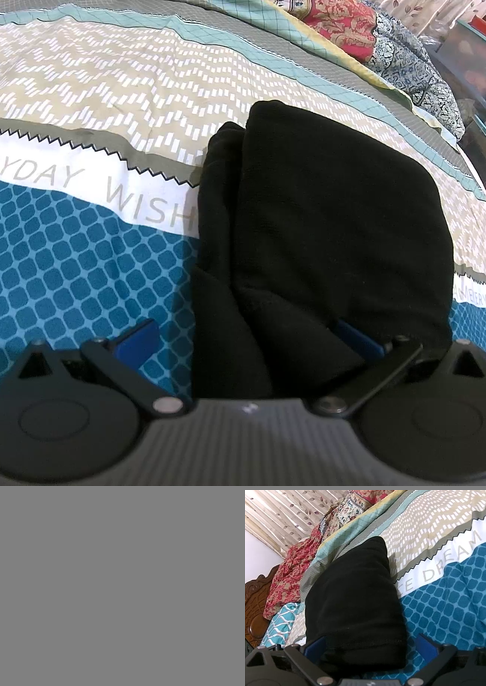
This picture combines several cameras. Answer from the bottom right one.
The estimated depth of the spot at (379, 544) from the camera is 25 cm.
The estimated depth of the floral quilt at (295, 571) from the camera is 107 cm.
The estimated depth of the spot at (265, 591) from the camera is 119 cm.
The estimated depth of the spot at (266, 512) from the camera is 127 cm.
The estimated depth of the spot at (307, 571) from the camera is 96 cm.
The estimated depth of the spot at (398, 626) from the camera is 15 cm.
